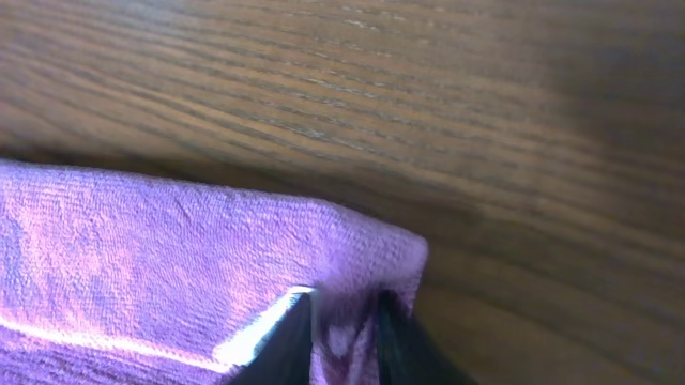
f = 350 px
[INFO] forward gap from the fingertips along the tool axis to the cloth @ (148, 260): 2.7 centimetres
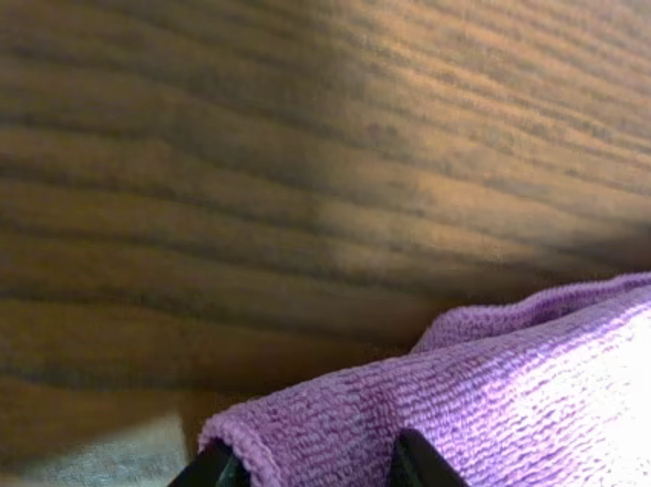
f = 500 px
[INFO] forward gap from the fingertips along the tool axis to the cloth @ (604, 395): 3.2 centimetres
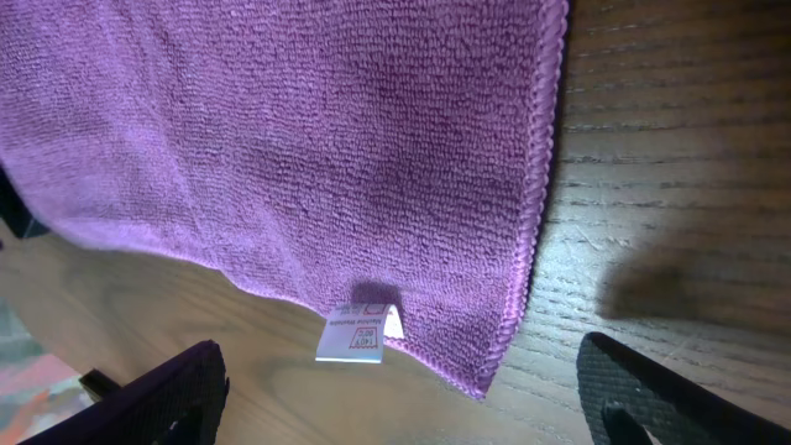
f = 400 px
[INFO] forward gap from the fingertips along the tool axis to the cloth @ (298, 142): 5.5 centimetres
